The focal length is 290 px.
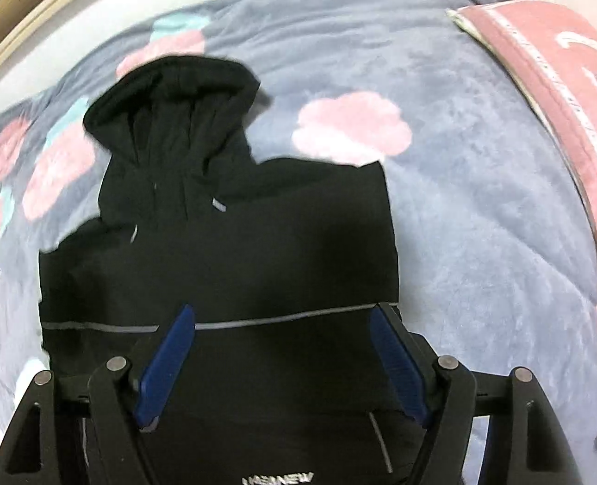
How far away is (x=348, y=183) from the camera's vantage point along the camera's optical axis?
310 mm

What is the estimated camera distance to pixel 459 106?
13.66 inches

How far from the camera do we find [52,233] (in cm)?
36.0

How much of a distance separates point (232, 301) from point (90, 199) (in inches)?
12.42

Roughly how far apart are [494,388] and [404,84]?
1.410ft

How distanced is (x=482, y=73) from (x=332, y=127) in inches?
12.65

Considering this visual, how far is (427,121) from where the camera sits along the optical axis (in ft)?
1.13

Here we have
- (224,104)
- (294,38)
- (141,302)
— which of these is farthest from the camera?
(294,38)

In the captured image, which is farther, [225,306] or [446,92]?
[446,92]

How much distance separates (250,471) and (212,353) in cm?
13.7

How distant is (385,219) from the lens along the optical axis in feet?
0.95

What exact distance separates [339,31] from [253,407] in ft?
1.95

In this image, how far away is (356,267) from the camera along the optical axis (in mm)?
280

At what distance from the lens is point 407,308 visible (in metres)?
0.28

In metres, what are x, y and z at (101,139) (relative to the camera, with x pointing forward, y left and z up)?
(0.341, 0.302, 0.156)

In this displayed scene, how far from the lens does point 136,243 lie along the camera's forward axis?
1.052 feet

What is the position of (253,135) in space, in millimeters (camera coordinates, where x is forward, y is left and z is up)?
(369, 61, 146)

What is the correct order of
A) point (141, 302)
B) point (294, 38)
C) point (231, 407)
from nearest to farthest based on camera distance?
point (231, 407) < point (141, 302) < point (294, 38)

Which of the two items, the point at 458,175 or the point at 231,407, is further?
the point at 458,175

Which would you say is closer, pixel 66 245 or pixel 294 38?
pixel 66 245

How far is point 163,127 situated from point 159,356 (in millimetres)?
386

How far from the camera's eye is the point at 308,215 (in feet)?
1.00

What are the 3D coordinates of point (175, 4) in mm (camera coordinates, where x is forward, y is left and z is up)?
(465, 295, 581)
